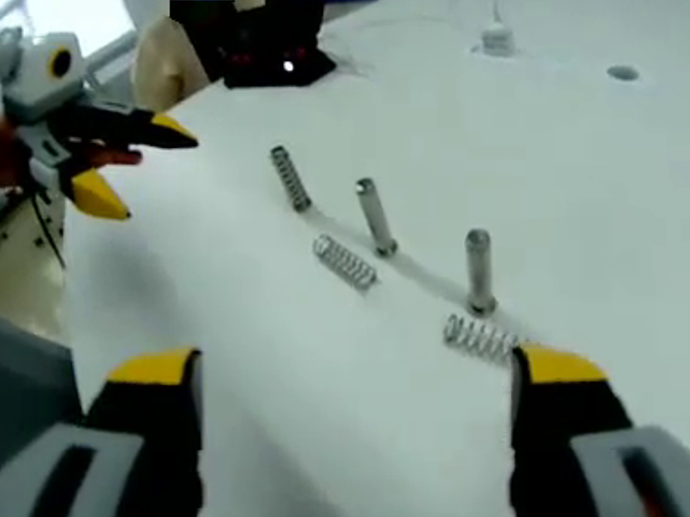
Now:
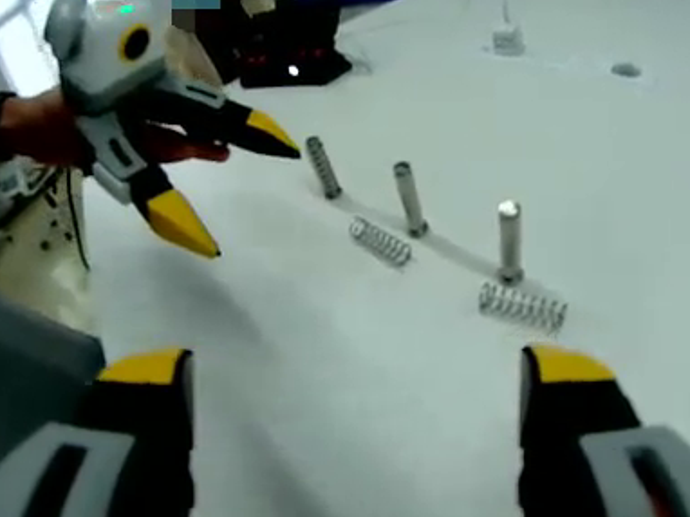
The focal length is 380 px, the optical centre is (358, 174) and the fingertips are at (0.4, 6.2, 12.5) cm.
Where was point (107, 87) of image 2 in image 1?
[39, 100]
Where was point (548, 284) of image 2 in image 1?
[521, 317]
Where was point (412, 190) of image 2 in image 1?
[378, 208]
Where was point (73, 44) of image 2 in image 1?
[12, 67]
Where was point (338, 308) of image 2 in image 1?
[297, 332]
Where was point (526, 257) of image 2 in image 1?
[501, 285]
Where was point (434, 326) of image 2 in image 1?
[396, 358]
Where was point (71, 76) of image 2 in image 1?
[10, 94]
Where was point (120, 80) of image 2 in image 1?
[48, 95]
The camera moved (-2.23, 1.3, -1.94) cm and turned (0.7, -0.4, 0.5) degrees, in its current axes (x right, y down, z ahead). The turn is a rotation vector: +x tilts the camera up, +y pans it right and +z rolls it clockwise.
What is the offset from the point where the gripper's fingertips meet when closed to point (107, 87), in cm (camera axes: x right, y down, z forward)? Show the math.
Match in image 1: (39, 100)
Lens distortion: too large to triangulate
Depth by eye ≈ 19.9 cm
Right of the camera ≈ -15.9 cm
Down from the camera ≈ -5.6 cm
Offset = (right, down, depth) - fingertips = (-15.9, -5.6, 19.9) - (0.4, 6.2, 12.5) = (-16.3, -11.8, 7.4) cm
Is that point where the fingertips would close? no
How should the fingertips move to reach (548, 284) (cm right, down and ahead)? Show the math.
Match in image 1: (521, 317)
Lens distortion: large, but it mostly cancels out here
Without the rotation = (521, 317) rotated by (-0.7, 0.4, -0.5) degrees = (526, 321)
Shift in y = 321 - 284 = 37 px
Pixels from centre = 321 - 174 = 147 px
Depth = (focal length · move down - pixels from centre · move ahead) / shift = (380 · 1.3 - 147 · (-1.94)) / 37 = (494 - (-285.18)) / 37 = 779.18 / 37 = 21.1 cm
Right of the camera ≈ 12.0 cm
Down from the camera ≈ 6.9 cm
Offset = (right, down, depth) - fingertips = (12.0, 6.9, 21.1) - (0.4, 6.2, 12.5) = (11.6, 0.7, 8.6) cm
Is that point where the fingertips would close? no
